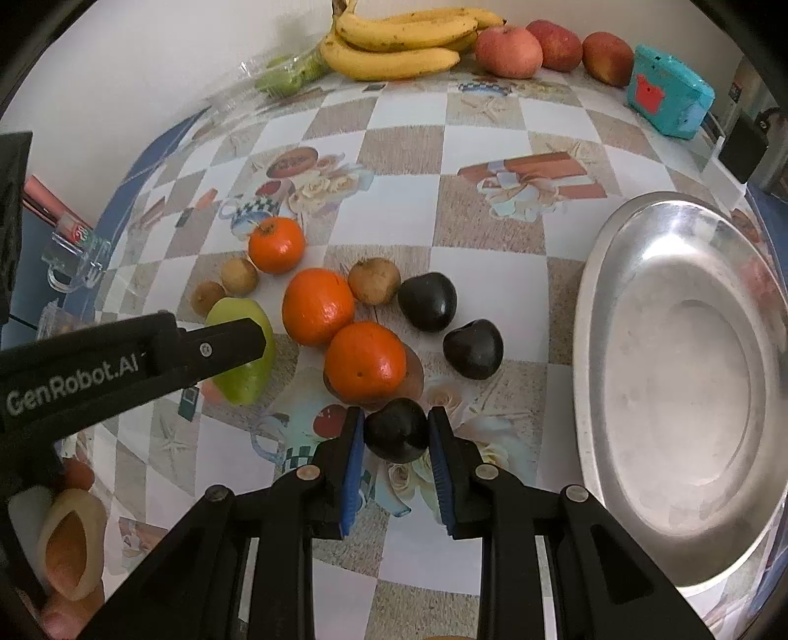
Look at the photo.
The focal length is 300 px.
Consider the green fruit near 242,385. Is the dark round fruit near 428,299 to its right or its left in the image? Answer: Right.
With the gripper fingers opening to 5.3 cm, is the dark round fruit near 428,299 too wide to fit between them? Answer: No.
